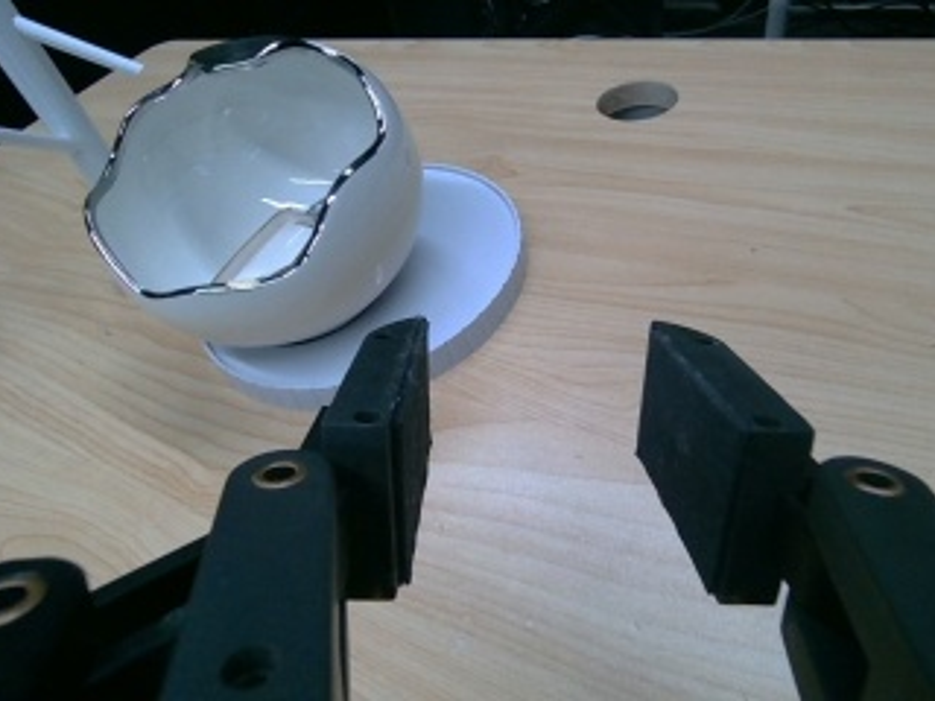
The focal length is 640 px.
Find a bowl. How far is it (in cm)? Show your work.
Position in the image: (255, 197)
Opposite edges: (166, 85), (360, 311)
Size in the image = √((360 - 166)² + (311 - 85)²) = 298 px
True size ≈ 13.4 cm
Distance = focal length × true size / size in the image = 640 × 13.4 / 298 = 28.8 cm
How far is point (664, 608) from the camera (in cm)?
19.4
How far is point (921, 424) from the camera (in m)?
0.22
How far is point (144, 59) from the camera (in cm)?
64.1
